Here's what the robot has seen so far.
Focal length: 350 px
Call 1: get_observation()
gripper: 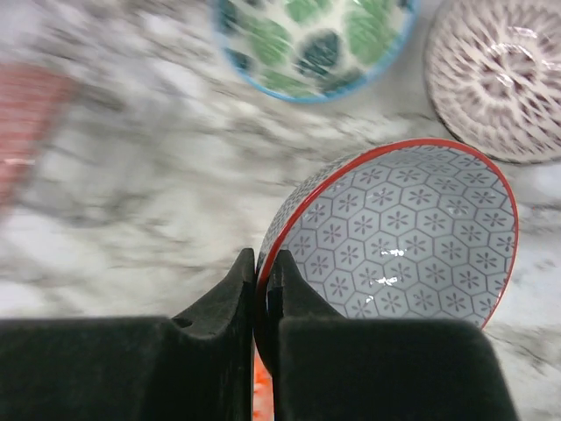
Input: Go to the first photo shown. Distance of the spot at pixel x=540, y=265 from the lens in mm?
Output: 253 millimetres
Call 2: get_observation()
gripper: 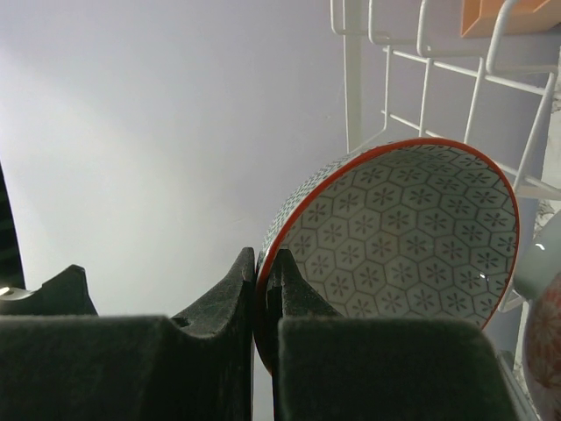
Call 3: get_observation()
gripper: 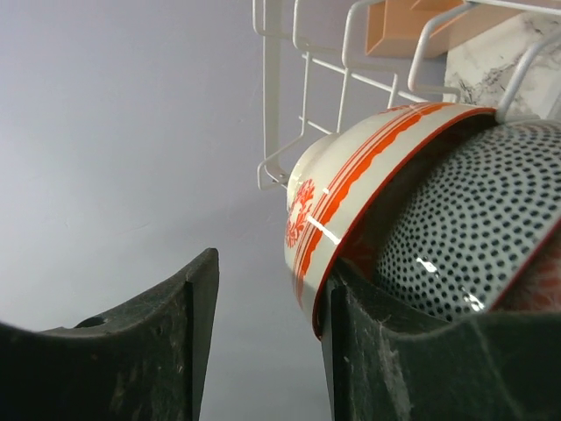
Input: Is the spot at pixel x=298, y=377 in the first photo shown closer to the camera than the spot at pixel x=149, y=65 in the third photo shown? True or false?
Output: True
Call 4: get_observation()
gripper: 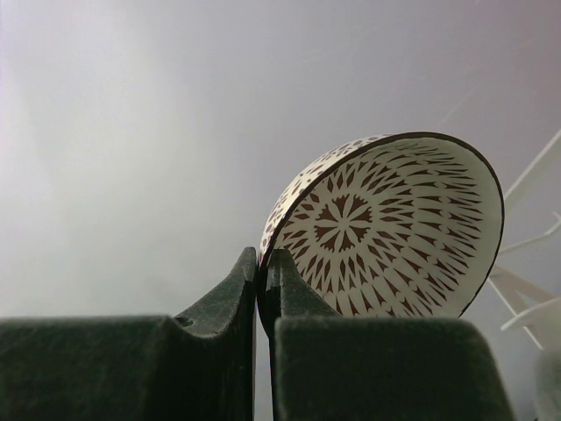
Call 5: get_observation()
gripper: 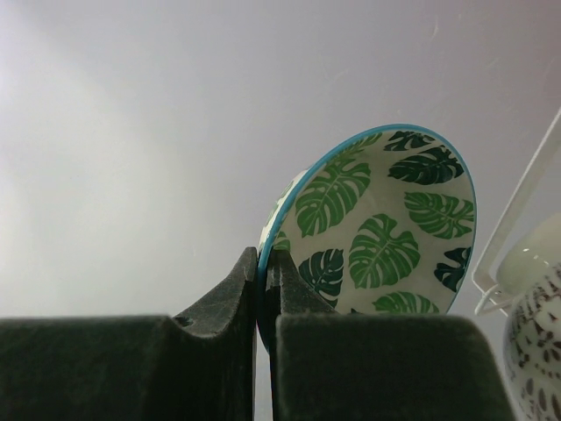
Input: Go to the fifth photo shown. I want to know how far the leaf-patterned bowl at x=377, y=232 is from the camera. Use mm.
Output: 188 millimetres
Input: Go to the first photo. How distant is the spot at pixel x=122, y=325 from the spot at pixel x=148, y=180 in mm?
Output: 299 millimetres
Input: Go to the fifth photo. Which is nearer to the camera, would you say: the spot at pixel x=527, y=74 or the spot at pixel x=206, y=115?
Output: The spot at pixel x=527, y=74
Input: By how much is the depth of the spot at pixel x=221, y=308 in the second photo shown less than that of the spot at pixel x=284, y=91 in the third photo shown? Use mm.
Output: 375 millimetres
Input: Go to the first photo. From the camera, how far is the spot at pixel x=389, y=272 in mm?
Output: 182 millimetres
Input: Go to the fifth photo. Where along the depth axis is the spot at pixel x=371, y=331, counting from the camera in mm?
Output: 34 millimetres
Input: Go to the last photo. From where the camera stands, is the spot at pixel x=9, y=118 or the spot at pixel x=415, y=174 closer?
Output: The spot at pixel x=415, y=174
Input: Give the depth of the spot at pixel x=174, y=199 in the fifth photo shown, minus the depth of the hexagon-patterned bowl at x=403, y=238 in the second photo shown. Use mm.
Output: 297 millimetres
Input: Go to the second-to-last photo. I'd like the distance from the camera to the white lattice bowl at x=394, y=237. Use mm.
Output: 189 millimetres
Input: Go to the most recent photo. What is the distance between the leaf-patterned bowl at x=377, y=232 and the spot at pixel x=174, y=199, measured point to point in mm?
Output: 352 millimetres
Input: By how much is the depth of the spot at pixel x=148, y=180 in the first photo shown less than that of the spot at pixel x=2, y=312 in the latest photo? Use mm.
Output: 302 millimetres
